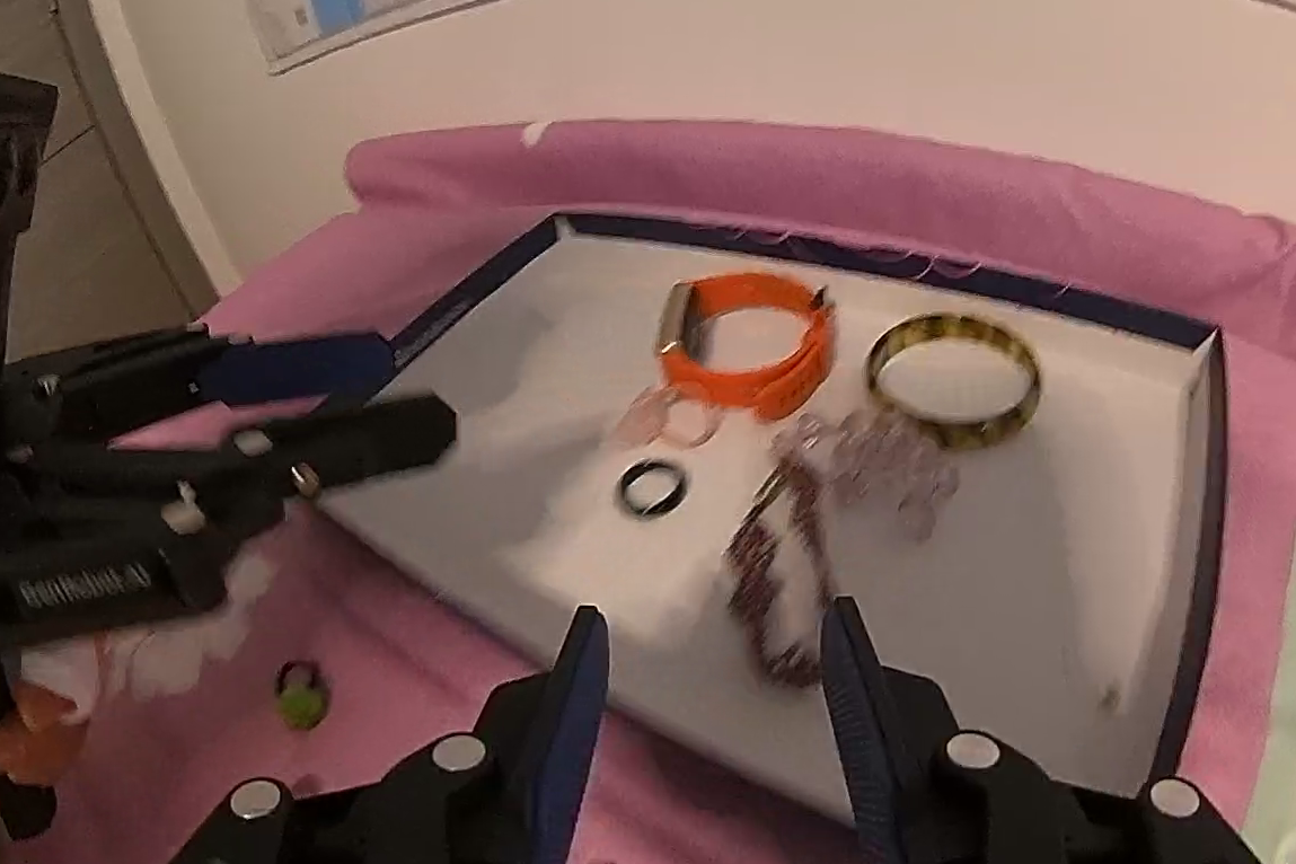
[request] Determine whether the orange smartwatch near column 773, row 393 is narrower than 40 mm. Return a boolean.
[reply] False
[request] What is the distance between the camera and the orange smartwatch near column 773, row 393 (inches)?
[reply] 8.8 in
